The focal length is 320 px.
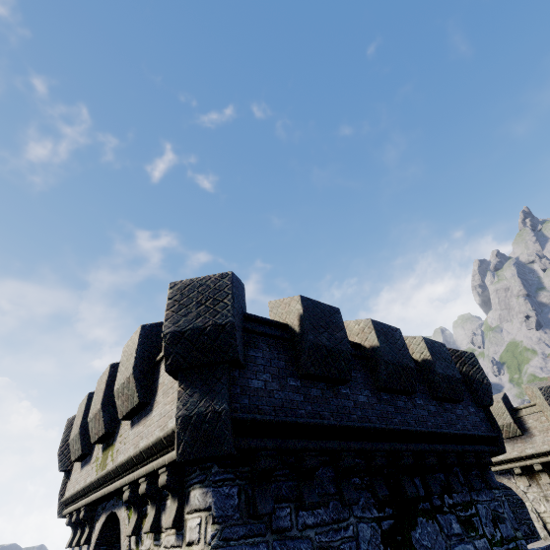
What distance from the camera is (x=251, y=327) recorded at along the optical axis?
256 inches

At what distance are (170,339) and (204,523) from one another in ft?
9.32

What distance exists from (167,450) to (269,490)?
1913mm

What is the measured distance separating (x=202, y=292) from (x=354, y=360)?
14.3ft

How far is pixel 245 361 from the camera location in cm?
607

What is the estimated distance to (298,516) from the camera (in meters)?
5.54

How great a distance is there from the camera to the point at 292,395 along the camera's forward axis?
629 centimetres

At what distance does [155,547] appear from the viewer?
18.9 ft

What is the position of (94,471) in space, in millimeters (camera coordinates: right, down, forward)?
(-5037, 5566, 8894)

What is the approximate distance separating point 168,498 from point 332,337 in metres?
4.43

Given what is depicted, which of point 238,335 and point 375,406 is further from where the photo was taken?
point 375,406

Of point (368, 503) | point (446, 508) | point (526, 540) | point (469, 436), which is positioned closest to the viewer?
point (368, 503)

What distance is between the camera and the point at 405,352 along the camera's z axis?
29.0ft

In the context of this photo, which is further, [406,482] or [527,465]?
[527,465]

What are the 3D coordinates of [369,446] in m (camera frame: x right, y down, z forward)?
(2.00, 3.71, 6.87)

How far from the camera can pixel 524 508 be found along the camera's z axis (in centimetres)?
2276

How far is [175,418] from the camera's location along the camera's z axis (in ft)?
17.1

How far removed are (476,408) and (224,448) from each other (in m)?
9.50

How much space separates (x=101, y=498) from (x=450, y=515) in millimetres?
8598

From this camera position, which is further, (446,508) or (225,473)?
(446,508)

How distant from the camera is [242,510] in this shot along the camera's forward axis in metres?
5.07

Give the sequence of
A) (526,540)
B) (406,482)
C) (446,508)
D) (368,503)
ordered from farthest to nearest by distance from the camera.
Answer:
(526,540) > (446,508) > (406,482) > (368,503)

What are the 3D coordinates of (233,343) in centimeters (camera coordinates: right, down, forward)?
(-75, 128, 562)
